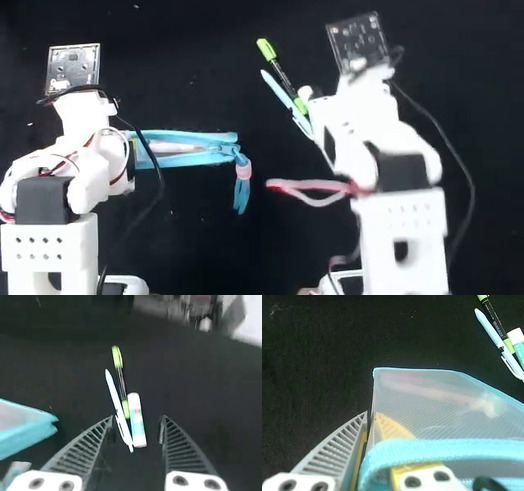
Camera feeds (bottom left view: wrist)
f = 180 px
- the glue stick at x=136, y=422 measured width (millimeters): 19
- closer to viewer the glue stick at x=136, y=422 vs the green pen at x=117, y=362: glue stick
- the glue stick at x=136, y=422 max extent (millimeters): 86
